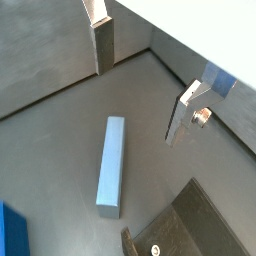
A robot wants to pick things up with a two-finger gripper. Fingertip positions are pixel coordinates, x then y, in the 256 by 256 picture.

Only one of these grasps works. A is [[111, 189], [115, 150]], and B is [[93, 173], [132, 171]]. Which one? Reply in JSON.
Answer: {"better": "B", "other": "too_narrow"}

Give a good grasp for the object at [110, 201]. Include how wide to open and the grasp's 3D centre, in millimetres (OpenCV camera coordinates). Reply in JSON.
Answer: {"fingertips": [[97, 167], [129, 170]], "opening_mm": 47, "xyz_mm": [-17, 44, 229]}

